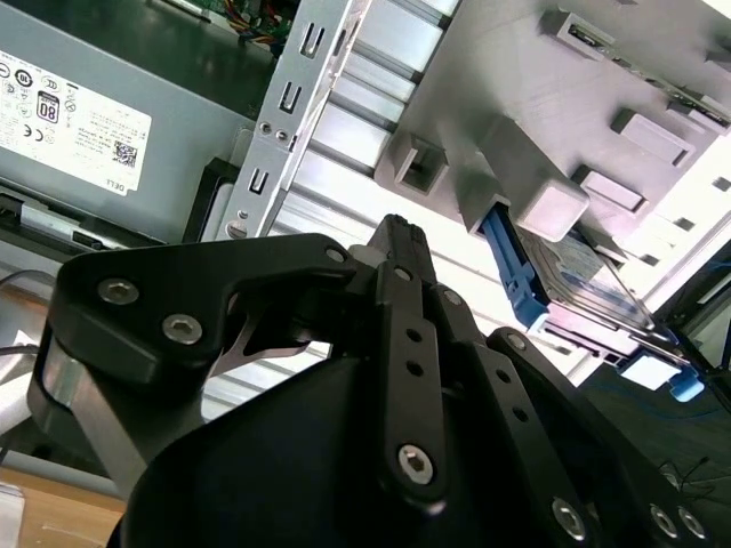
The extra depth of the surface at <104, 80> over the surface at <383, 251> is 4.2 cm.
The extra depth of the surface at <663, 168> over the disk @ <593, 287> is 6.8 cm.
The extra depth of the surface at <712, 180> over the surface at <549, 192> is 14.2 cm.
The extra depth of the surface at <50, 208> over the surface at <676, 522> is 13.3 cm.
